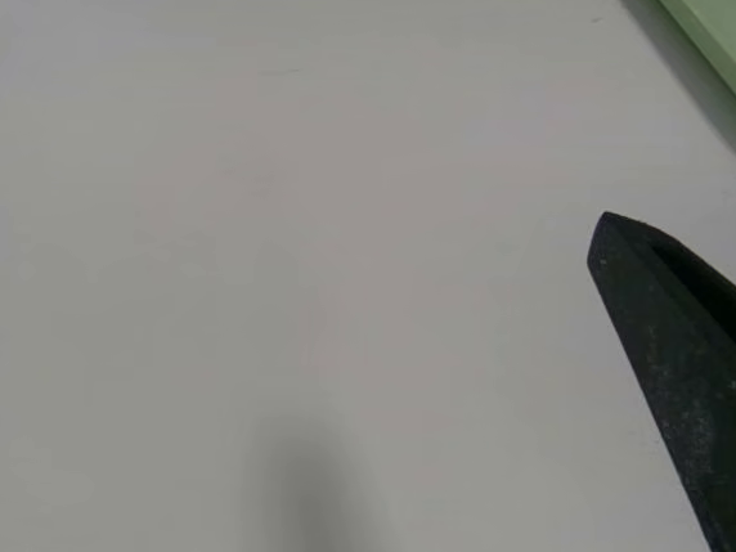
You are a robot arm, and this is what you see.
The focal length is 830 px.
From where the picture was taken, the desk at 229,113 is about 288 mm away.
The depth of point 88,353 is 212 mm.
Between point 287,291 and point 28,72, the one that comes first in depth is point 287,291.
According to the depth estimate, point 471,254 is 248 mm from the camera.
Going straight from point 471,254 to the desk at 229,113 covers 101 mm.
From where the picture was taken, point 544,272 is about 245 mm away.
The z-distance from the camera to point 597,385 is 219 mm.
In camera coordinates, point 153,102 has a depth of 290 mm.
